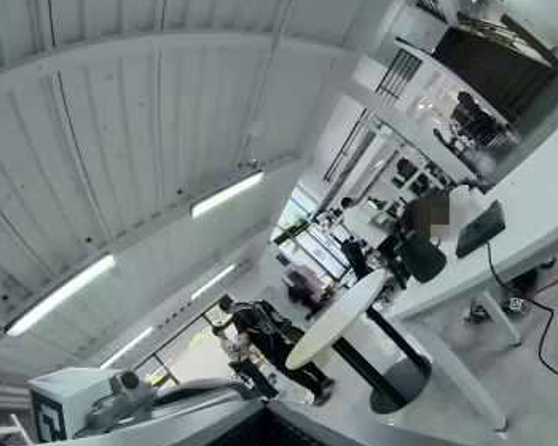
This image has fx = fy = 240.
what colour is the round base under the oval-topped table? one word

Black

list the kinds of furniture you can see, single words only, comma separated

Tables, chairs, shelves

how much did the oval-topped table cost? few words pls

Can't tell from the photo

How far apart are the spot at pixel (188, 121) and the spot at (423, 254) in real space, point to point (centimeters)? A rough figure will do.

228 cm

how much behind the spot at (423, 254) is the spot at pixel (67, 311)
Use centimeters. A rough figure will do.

151 cm

